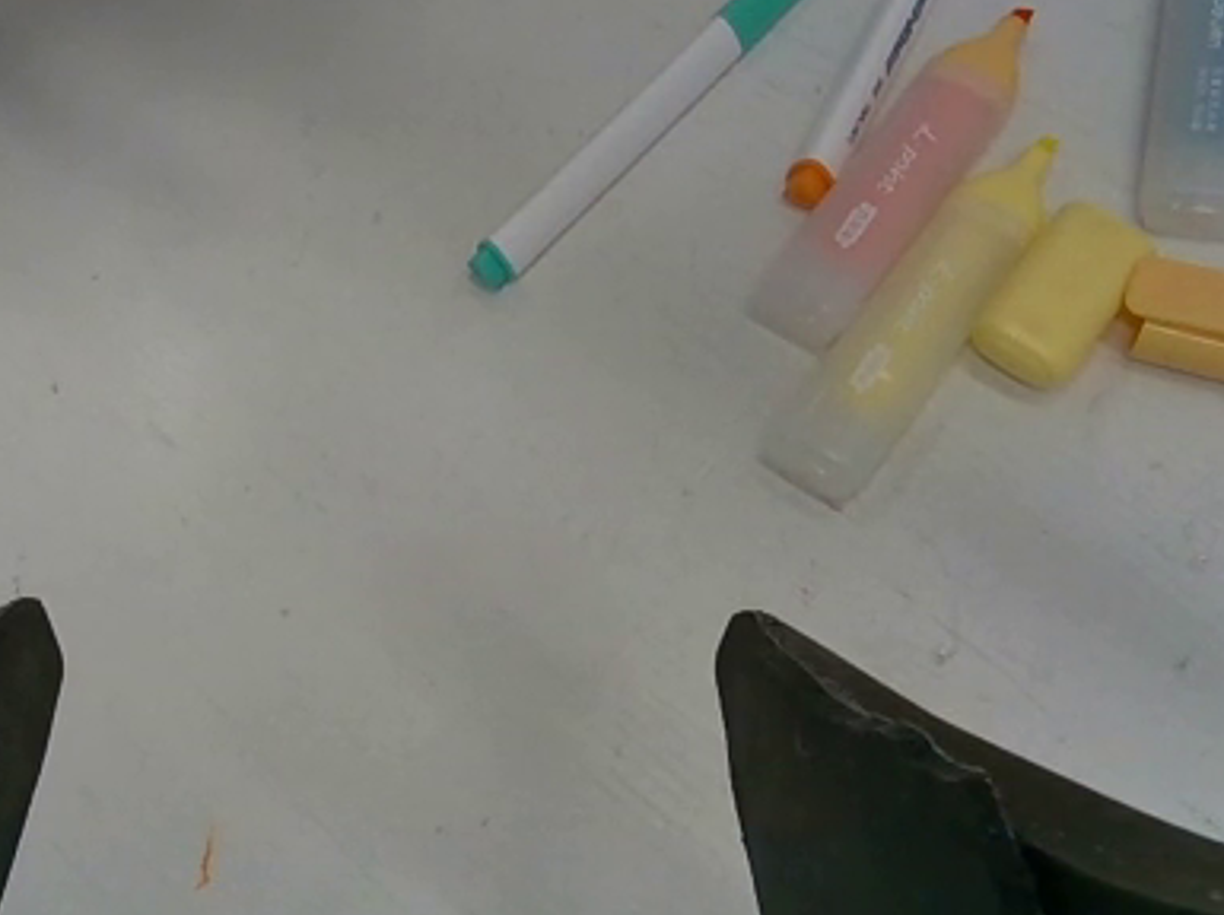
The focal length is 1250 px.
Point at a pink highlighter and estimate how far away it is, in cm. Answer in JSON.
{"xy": [939, 125], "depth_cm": 29.6}
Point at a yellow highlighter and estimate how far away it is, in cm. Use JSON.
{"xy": [891, 357], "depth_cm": 28.0}
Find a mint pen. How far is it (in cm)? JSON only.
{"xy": [1216, 30], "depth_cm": 28.7}
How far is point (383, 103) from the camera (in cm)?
34.9
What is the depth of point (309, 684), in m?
0.298
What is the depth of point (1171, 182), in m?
0.282
